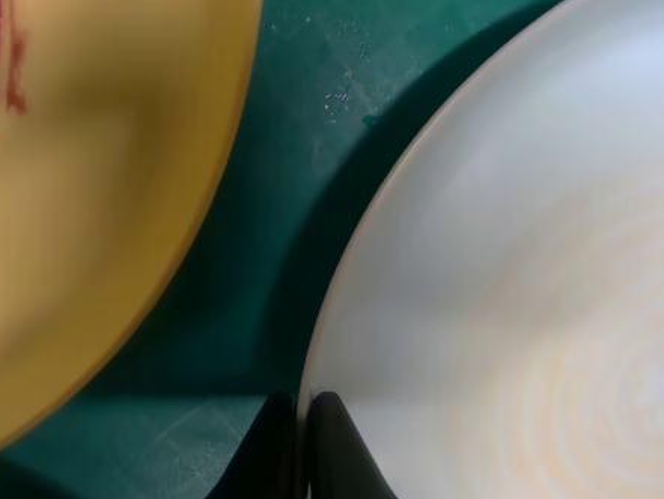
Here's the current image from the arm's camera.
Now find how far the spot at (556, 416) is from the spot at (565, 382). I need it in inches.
0.3 in

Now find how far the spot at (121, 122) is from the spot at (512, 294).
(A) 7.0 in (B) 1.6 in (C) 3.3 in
C

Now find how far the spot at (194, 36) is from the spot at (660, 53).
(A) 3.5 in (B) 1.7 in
A

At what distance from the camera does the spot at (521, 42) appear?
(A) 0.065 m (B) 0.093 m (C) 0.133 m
B

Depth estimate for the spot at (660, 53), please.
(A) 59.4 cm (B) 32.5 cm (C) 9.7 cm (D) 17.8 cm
C

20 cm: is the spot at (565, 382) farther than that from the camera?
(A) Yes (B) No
B

